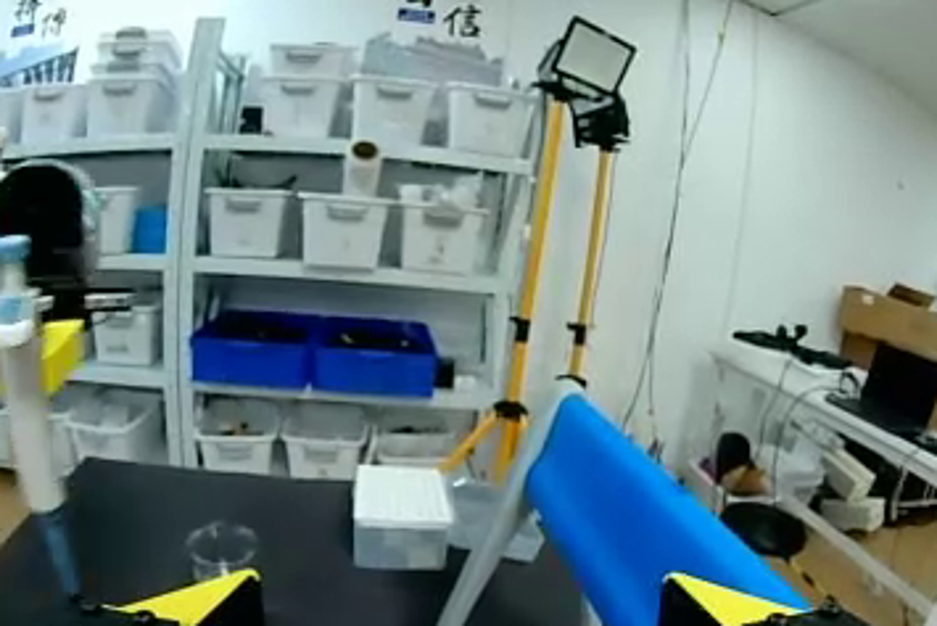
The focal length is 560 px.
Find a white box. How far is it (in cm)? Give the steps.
Position in the image: (405, 519)
Opposite edges: (355, 517), (452, 517)
Size in pixels = 452 − 355 = 97 px
Real size ≈ 10.2 cm
Depth = focal length × real size ÷ size in pixels = 560 × 10.2 ÷ 97 = 58.9 cm
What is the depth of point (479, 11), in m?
2.046
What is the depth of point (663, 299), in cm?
254.4
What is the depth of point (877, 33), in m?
1.901
